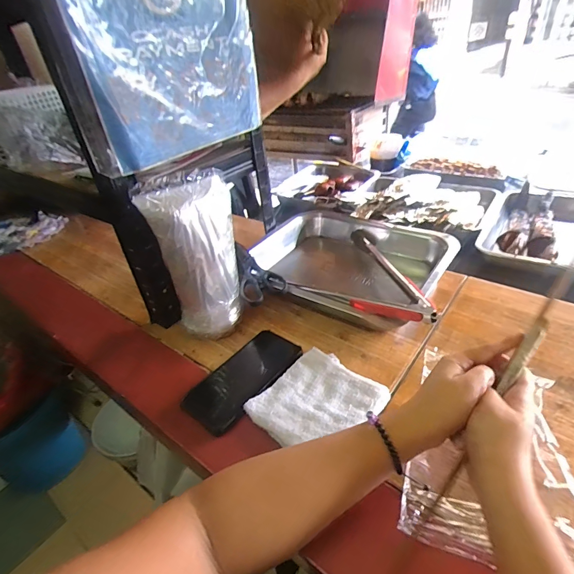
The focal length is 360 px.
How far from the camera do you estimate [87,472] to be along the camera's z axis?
4.733ft

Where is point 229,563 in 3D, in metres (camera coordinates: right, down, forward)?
(-0.045, 0.220, 0.288)

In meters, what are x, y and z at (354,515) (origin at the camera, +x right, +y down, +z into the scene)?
(0.064, 0.217, 0.344)

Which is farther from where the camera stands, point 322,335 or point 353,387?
point 322,335

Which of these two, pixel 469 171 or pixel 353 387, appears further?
pixel 469 171

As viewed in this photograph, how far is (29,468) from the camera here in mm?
1378

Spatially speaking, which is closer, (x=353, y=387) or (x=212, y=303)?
(x=353, y=387)

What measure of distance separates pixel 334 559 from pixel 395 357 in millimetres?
252

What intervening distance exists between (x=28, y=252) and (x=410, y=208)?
105.6cm

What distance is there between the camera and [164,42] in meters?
0.47

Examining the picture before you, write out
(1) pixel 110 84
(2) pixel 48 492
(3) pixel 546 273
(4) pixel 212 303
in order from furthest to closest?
1. (2) pixel 48 492
2. (3) pixel 546 273
3. (4) pixel 212 303
4. (1) pixel 110 84

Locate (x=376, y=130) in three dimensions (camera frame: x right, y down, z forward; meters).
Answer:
(0.450, -0.791, 1.830)

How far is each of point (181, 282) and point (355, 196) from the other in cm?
75.1

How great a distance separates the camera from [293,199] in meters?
1.20

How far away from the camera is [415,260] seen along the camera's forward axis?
69.2 cm

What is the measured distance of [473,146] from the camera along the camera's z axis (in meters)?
1.58

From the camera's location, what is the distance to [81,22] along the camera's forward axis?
392 millimetres

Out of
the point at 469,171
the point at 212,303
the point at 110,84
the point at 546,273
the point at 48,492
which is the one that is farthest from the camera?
the point at 48,492

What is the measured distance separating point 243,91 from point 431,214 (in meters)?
0.56

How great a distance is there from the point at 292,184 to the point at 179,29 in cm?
87.3

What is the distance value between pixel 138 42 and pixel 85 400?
138.6cm

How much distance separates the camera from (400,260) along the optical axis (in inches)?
27.64

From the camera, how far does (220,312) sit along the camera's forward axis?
1.783 ft
